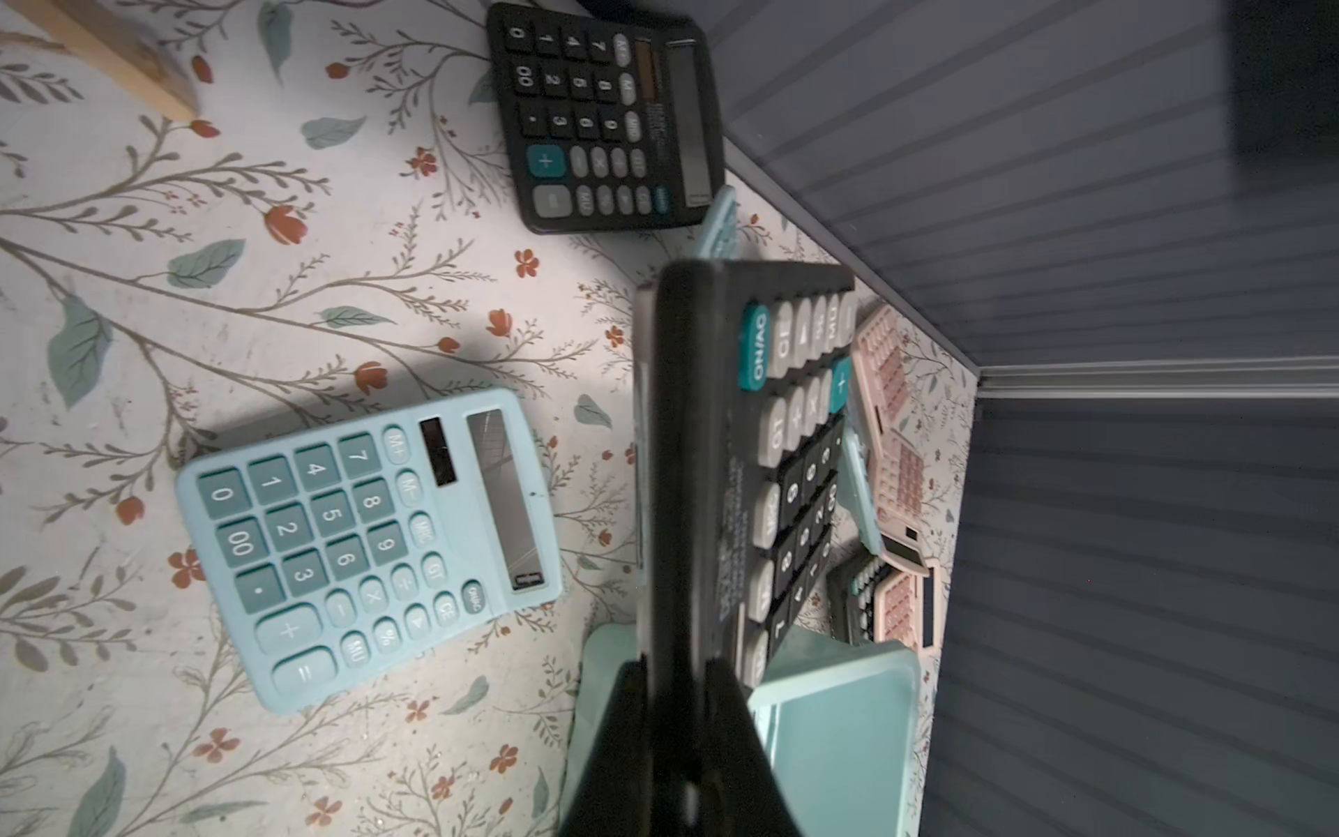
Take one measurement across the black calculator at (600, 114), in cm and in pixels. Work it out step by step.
Physical span ≈ 14.5 cm
Endpoints: (501, 119), (718, 109)
Span in pixels = √((718 - 501)² + (119 - 109)²) = 217 px
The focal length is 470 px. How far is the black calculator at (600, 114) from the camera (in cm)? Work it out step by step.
Distance = focal length · physical span / span in pixels = 470 · 14.5 / 217 = 31.4 cm
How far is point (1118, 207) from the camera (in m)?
0.391
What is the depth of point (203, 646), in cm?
21.0
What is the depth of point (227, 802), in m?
0.217
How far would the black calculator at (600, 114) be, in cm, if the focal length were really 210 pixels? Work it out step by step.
Distance = focal length · physical span / span in pixels = 210 · 14.5 / 217 = 14.0 cm
